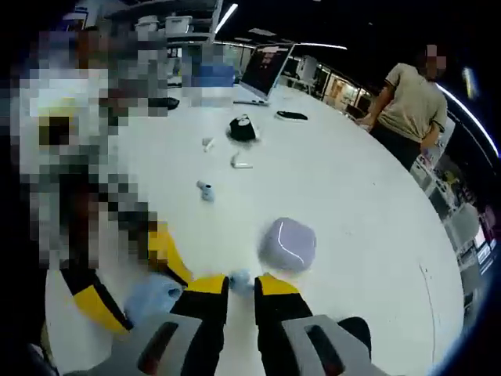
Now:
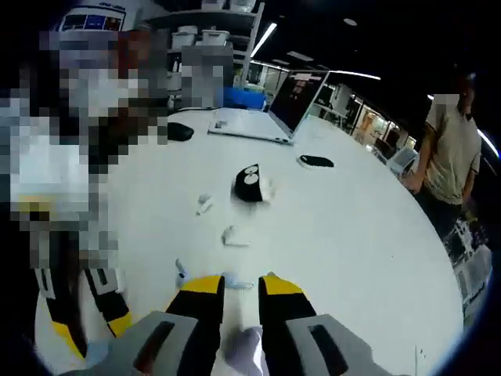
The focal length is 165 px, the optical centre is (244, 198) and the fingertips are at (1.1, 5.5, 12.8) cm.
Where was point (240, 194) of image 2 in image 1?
[236, 137]
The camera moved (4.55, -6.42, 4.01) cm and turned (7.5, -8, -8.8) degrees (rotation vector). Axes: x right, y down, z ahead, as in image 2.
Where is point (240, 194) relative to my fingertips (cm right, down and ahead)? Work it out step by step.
Same point in image 1: (236, 137)
Lens distortion: too large to triangulate
Depth by eye ≈ 25.3 cm
Right of the camera = (x - centre x) × depth / focal length = (240 - 244) × 25.3 / 165 = -0.6 cm
Down from the camera = (y - centre y) × depth / focal length = (194 - 198) × 25.3 / 165 = -0.6 cm
Offset = (right, down, depth) - fingertips = (-0.6, -0.6, 25.3) - (1.1, 5.5, 12.8) = (-1.7, -6.1, 12.5) cm
Would closing now pinch that exact spot? no
